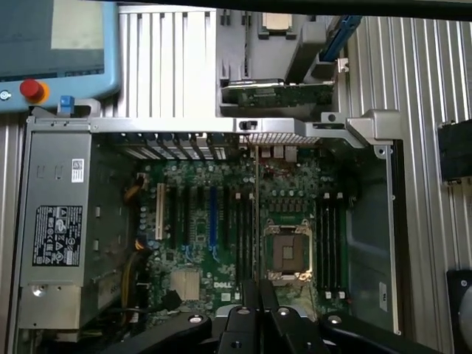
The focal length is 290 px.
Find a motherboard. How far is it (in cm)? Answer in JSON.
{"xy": [200, 228], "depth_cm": 45.4}
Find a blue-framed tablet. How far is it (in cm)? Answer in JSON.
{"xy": [60, 44], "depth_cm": 46.9}
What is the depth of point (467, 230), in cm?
47.0
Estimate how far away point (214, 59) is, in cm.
50.1
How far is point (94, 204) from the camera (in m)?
0.33
